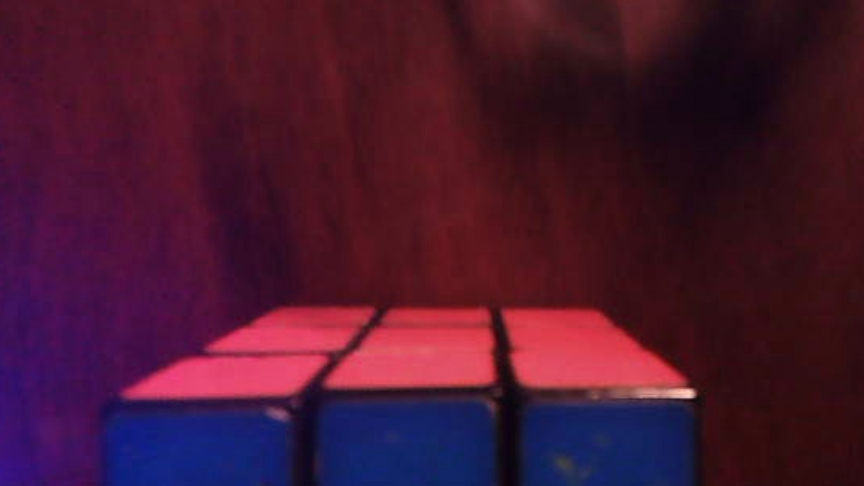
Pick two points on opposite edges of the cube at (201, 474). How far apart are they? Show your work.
Real span ≈ 1.9 cm
Endpoints: (106, 474), (306, 474)
Apparent span = 306 - 106 = 200 px
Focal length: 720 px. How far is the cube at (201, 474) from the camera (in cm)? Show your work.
Distance from the camera = focal length × real span / apparent span = 720 × 1.9 / 200 = 6.8 cm
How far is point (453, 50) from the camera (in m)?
0.13
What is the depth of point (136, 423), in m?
0.07
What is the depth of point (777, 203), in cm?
13.4
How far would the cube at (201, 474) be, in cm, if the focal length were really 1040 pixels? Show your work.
Distance from the camera = focal length × real span / apparent span = 1040 × 1.9 / 200 = 9.9 cm
